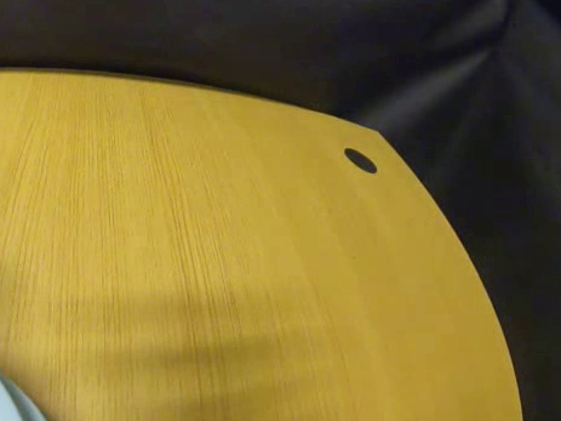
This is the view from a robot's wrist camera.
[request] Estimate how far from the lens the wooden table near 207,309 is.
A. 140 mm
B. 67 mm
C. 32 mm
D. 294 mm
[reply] D
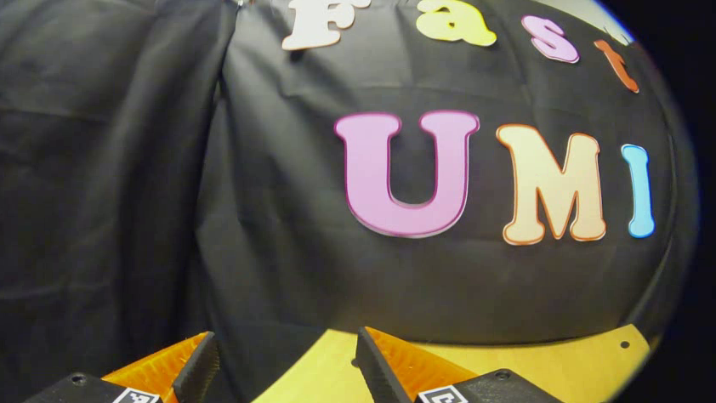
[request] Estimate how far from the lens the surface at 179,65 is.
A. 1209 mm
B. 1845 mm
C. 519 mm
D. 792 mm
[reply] C
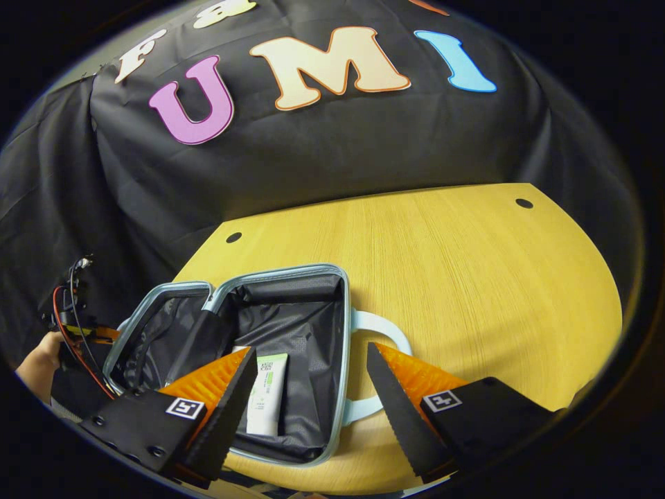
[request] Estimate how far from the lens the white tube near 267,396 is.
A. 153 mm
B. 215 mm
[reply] B
